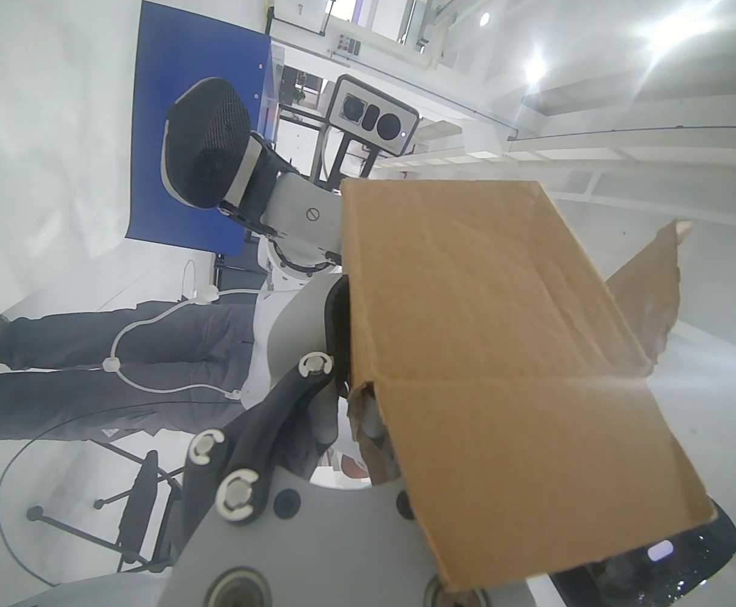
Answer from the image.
- farther target (point (232, 39), the carton @ (490, 360)): Point (232, 39)
- point (456, 388) camera range: 7 cm
- farther from viewpoint point (230, 40) vs point (412, 384): Point (230, 40)
- point (448, 139) camera range: 631 cm
